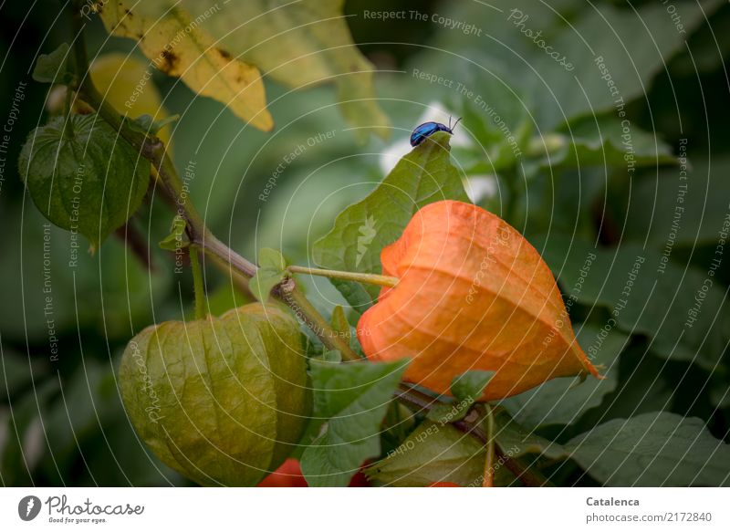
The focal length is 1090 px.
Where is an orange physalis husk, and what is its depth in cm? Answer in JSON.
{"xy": [471, 305], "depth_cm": 21.3}
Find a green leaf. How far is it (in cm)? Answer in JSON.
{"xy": [387, 215], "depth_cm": 23.7}
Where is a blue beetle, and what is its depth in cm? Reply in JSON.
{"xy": [431, 130], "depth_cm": 23.5}
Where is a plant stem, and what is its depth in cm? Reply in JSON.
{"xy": [241, 262], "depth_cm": 23.0}
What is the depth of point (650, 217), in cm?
35.1
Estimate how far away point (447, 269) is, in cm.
21.2
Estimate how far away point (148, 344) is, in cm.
22.2
